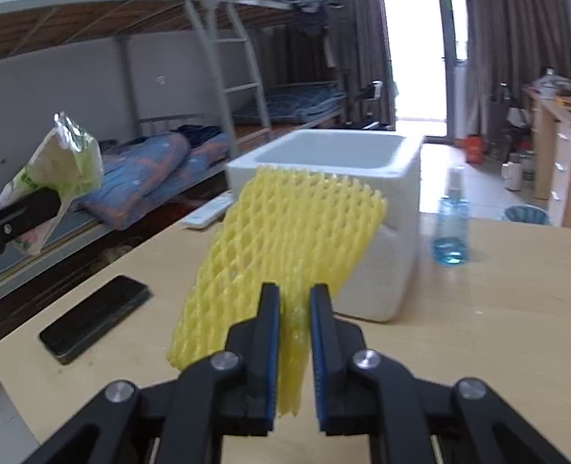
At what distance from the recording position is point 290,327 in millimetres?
123

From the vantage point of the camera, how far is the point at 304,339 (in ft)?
0.41

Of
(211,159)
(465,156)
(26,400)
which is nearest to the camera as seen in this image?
(26,400)

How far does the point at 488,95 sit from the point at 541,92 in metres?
0.97

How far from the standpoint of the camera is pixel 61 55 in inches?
71.22

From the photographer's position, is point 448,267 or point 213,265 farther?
point 448,267

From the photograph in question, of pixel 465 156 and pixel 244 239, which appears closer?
pixel 244 239

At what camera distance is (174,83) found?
274.8 cm

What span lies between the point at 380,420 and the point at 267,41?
4.35 m

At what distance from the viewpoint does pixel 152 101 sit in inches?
102.60

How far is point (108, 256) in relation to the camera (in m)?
1.66

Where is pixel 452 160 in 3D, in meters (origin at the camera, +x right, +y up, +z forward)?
(1.575, 0.656, 2.938)

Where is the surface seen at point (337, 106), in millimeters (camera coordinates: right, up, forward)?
(545, 1307, 3424)

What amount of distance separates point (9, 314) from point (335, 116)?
3358 mm

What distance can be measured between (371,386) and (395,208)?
22.6cm

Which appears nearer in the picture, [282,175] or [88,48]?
[282,175]

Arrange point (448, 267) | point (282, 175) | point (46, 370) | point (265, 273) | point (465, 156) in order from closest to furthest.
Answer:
1. point (265, 273)
2. point (282, 175)
3. point (46, 370)
4. point (448, 267)
5. point (465, 156)

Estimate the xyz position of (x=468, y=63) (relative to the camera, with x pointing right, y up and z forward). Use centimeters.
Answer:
(183.1, 165.3, 281.0)

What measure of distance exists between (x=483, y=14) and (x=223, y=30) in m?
2.65

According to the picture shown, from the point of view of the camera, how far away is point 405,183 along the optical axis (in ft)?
0.92

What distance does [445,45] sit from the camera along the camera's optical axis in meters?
2.94

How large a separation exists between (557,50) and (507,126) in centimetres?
105.6

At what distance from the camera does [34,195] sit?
15.8cm
